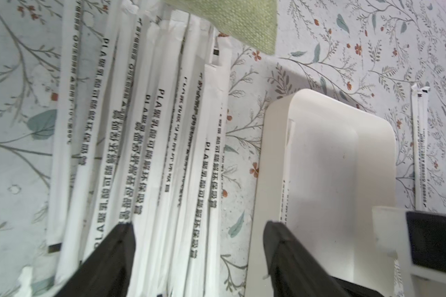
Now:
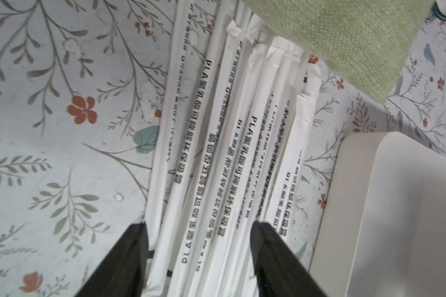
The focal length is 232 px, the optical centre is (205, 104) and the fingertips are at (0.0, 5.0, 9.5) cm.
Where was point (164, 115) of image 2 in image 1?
[60, 97]
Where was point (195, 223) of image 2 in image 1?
[107, 204]
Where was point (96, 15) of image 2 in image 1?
out of view
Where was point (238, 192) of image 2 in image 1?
[154, 167]
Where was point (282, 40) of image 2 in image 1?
[182, 14]
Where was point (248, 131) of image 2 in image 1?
[156, 103]
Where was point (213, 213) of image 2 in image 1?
[126, 192]
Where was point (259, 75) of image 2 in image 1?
[163, 49]
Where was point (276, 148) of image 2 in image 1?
[193, 120]
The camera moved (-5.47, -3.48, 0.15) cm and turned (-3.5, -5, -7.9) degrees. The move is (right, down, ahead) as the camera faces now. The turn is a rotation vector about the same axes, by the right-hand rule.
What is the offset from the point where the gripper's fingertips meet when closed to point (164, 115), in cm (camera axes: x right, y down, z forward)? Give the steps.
In image 1: (60, 97)
Lens distortion: small
Without the rotation = (60, 97) rotated by (3.5, 5, 7.9) degrees = (89, 66)
Shift in x = 89 - 164 = -75 px
Pixels from centre = 89 - 205 = -116 px
Depth = (focal length * move right - pixels from centre * move ahead) / shift = (232 * (-5.47) - (-116) * 0.15) / (-75) = (-1269.04 - (-17.4)) / (-75) = -1251.64 / (-75) = 16.7 cm
Right of the camera = (x - centre x) * depth / focal length = (164 - 205) * 16.7 / 232 = -3.0 cm
Down from the camera = (y - centre y) * depth / focal length = (115 - 104) * 16.7 / 232 = 0.8 cm
Offset = (right, down, depth) - fingertips = (-3.0, 0.8, 16.7) - (0.0, 5.0, 9.5) = (-3.0, -4.2, 7.2) cm
Between the fingers? no
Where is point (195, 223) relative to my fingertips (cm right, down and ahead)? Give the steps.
In image 1: (107, 204)
Lens distortion: small
Without the rotation = (107, 204) rotated by (3.5, 5, 7.9) degrees = (121, 172)
Shift in x = 121 - 195 = -74 px
Pixels from centre = 121 - 205 = -84 px
Depth = (focal length * move right - pixels from centre * move ahead) / shift = (232 * (-5.47) - (-84) * 0.15) / (-74) = (-1269.04 - (-12.6)) / (-74) = -1256.44 / (-74) = 17.0 cm
Right of the camera ≈ -0.7 cm
Down from the camera ≈ 8.2 cm
Offset = (right, down, depth) - fingertips = (-0.7, 8.2, 17.0) - (0.0, 5.0, 9.5) = (-0.7, 3.2, 7.5) cm
Between the fingers? no
